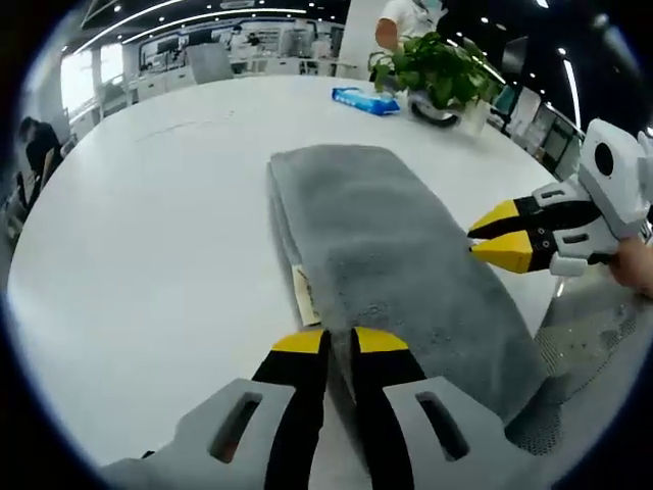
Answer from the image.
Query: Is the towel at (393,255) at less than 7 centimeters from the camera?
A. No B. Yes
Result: A
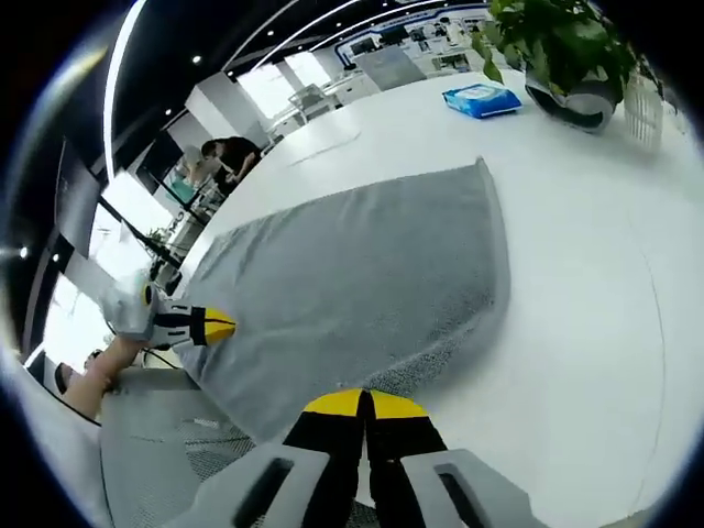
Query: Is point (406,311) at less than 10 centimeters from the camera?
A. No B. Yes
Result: A
